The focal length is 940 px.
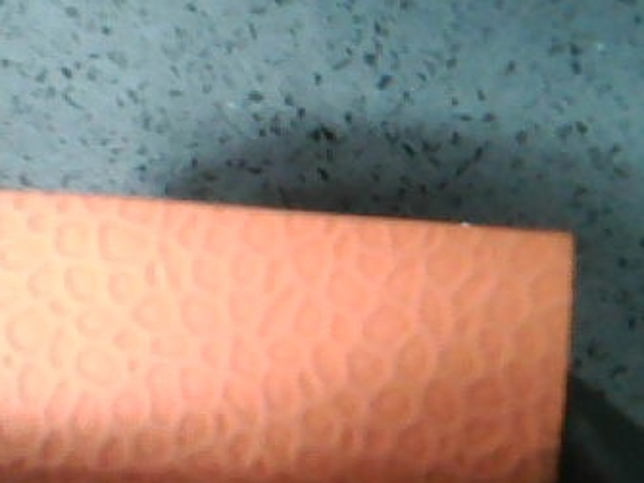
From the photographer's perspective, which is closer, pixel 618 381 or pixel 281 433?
pixel 281 433

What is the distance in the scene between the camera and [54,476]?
0.089m

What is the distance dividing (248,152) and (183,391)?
0.091 meters

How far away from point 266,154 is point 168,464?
9.4cm

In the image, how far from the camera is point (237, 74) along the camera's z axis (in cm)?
17.6

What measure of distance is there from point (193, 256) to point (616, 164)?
10.4 cm

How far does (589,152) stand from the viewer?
0.171m

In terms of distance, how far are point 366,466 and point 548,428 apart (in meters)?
0.017

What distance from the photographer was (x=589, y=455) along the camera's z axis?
0.288 ft

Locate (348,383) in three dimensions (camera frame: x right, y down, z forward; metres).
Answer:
(0.002, 0.013, 0.090)

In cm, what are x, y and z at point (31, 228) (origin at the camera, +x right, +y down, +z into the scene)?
(-2.8, -0.1, 8.9)

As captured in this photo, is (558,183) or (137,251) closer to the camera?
(137,251)

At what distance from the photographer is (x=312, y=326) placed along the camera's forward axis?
0.295 ft

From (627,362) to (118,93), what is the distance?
102 mm

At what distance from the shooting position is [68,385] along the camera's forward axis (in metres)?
0.088

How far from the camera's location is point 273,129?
175mm

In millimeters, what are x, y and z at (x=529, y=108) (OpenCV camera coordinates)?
(37, -24, 172)

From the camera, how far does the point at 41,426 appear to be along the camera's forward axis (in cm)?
8.8

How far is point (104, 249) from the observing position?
0.292 ft

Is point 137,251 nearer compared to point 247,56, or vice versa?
point 137,251

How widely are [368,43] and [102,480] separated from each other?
4.22 inches
